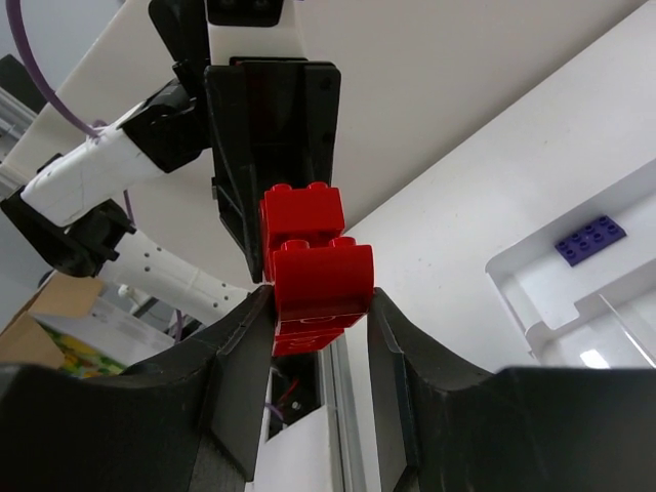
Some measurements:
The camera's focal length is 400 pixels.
How far is point (x=347, y=445) from me, looking through this camera? Tell me briefly.
19.9 inches from the camera.
How far is point (x=421, y=76) from me, looking through this camera? Tell me briefly.
28.0 inches from the camera.
How far is point (x=301, y=178) from me, looking through this camera? Tell me briefly.
10.6 inches from the camera.
How far is point (x=508, y=59) from me, looking through this camera? Tell me briefly.
27.9 inches from the camera.
How far is point (x=271, y=286) from me, looking through this camera? Tell me briefly.
5.5 inches from the camera.
How far is point (x=612, y=93) from me, looking through this camera? Tell me briefly.
22.5 inches from the camera.
